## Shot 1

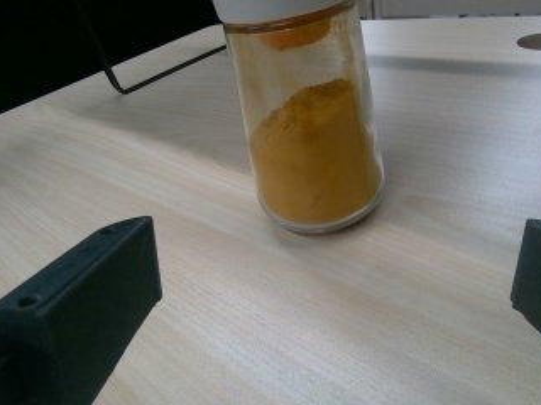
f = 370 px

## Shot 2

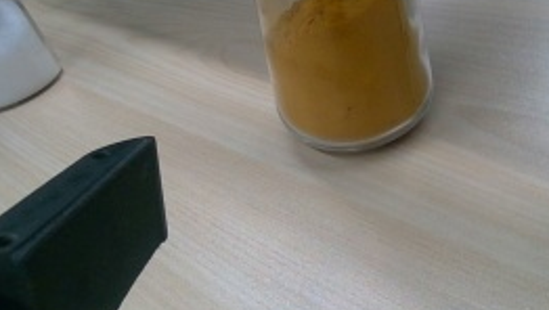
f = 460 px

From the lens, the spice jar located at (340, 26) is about 18 cm away.
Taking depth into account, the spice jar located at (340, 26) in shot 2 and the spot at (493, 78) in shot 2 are 11 cm apart.
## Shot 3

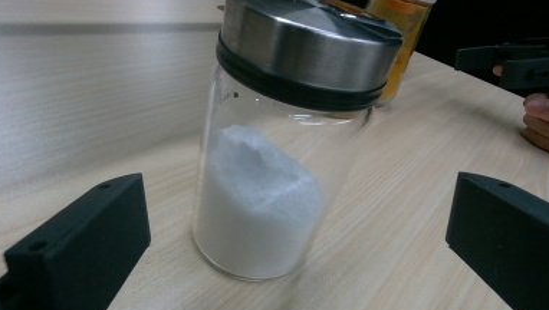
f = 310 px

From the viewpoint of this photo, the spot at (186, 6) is 57 cm away.
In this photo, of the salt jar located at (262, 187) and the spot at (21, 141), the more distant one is the spot at (21, 141).
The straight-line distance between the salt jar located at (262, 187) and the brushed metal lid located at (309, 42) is 6 cm.
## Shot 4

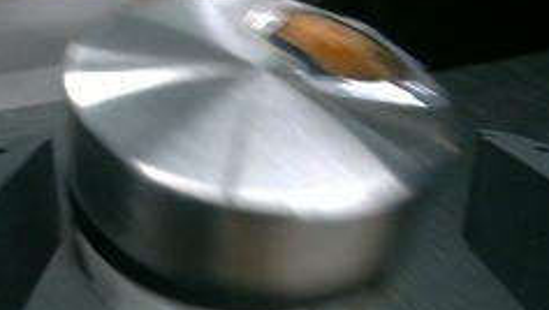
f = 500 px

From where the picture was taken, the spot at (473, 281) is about 53 cm away.
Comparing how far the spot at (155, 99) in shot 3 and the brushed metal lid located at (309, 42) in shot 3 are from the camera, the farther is the spot at (155, 99) in shot 3.
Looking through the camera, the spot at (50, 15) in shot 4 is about 184 cm away.
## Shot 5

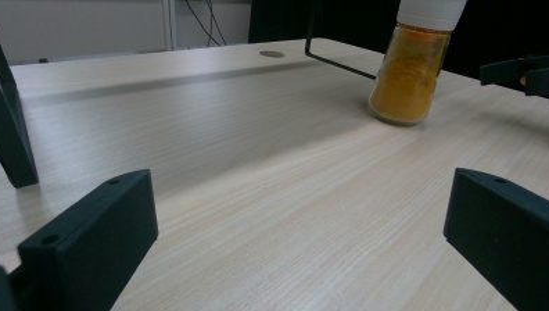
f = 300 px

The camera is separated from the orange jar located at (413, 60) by 38 cm.
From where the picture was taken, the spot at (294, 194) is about 27 cm away.
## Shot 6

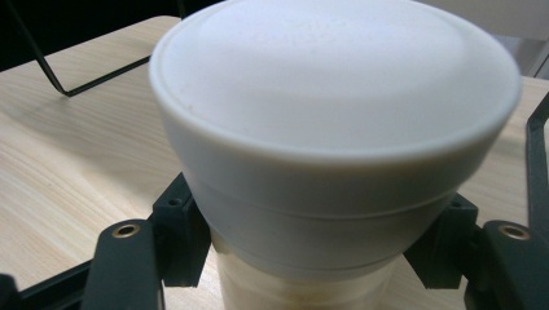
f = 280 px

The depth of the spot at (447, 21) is 7 cm.
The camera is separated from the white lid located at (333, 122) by 5 cm.
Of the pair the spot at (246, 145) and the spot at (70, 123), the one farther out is the spot at (70, 123).
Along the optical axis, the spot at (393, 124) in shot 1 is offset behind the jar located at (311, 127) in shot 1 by 12 cm.
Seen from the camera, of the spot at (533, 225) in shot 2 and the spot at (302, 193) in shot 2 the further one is the spot at (302, 193) in shot 2.
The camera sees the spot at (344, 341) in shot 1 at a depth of 16 cm.
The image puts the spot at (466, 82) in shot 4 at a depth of 84 cm.
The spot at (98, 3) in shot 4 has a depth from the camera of 198 cm.
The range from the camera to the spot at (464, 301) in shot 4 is 51 cm.
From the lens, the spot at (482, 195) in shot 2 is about 18 cm away.
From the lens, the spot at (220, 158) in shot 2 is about 24 cm away.
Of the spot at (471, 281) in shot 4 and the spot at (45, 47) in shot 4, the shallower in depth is the spot at (471, 281) in shot 4.
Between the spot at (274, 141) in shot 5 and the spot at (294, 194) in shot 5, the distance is 10 cm.
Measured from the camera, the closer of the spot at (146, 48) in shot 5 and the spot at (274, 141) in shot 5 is the spot at (274, 141) in shot 5.
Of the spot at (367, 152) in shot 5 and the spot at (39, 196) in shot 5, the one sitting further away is the spot at (367, 152) in shot 5.
